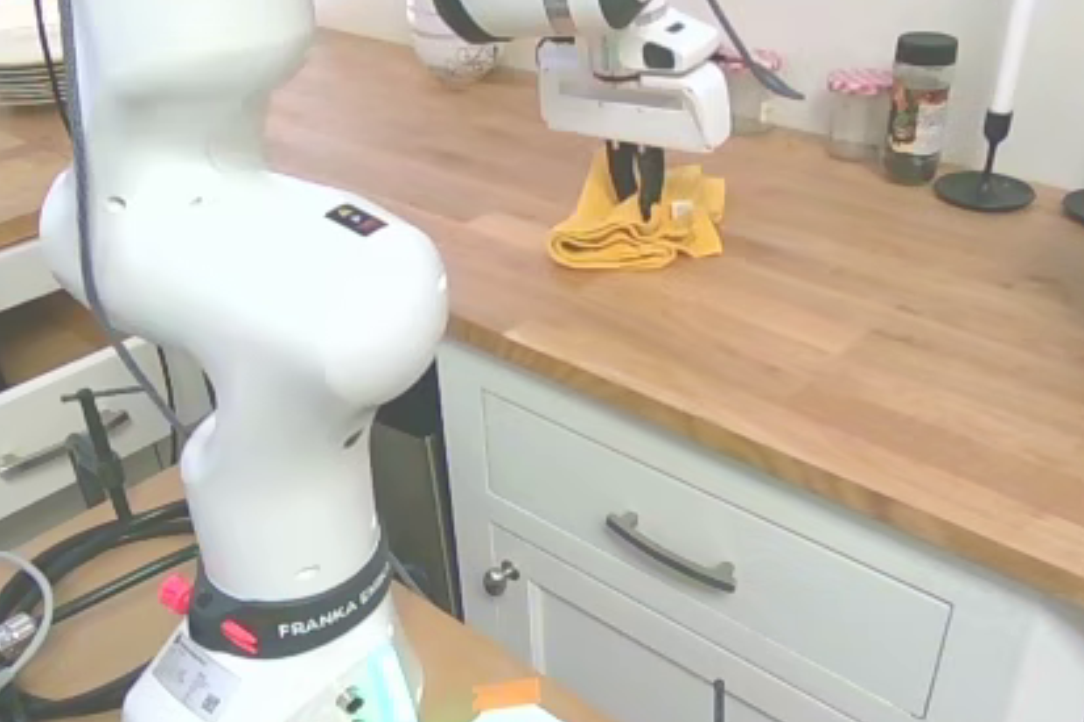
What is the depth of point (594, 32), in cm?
82.4
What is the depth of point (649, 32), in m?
0.898
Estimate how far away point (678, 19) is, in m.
0.924
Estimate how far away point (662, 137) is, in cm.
95.3
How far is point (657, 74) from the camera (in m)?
0.902
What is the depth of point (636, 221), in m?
1.044
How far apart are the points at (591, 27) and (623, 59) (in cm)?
9.5
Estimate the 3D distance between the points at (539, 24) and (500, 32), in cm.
3.9
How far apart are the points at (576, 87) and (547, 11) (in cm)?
17.8
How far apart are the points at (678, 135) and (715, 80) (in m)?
0.059
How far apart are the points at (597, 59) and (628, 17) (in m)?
0.105
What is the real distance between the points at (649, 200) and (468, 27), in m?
0.262
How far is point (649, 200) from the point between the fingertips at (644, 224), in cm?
3.6
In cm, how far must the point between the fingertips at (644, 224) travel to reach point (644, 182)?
5.8
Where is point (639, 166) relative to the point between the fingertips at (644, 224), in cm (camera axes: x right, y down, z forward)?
-0.9, -4.8, -5.3
